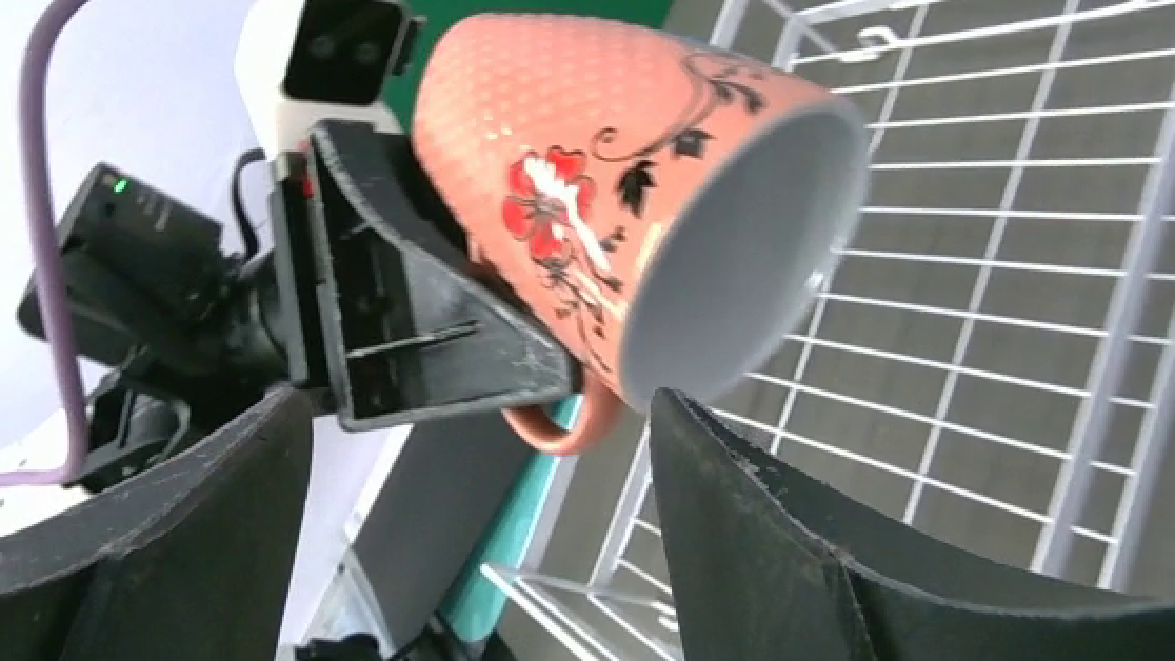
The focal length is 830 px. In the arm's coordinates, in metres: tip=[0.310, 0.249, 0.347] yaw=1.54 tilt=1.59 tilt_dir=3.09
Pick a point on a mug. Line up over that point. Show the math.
Mug: pixel (628, 213)
Going straight down, the gripper lands: below the image
Offset right in the image: about 0.032 m
Offset up in the image: about 0.030 m
Image right, in the arm's axes = (cos(yaw), sin(yaw)) = (cos(1.54), sin(1.54)) = (0.031, 1.000)
Image up, in the arm's axes = (-sin(yaw), cos(yaw)) = (-1.000, 0.031)
Move = offset right * image right + offset up * image up = 0.032 * (0.031, 1.000) + 0.030 * (-1.000, 0.031) = (-0.029, 0.033) m
Goal = tip + move = (0.310, 0.249) + (-0.029, 0.033) = (0.281, 0.282) m
Length of the move = sqrt((-0.029)^2 + 0.033^2) = 0.044 m
Lined up already (within 0.02 m)? 0.044 >= 0.02, so no
